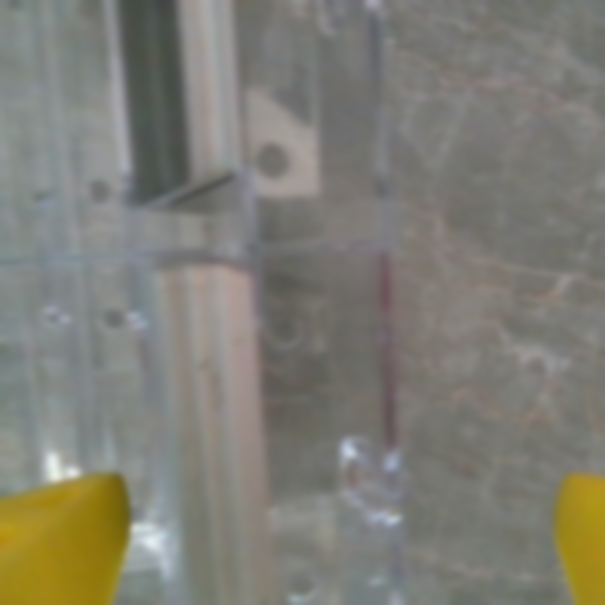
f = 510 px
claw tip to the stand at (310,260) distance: 0.100 m
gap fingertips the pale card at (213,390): 0.033 m
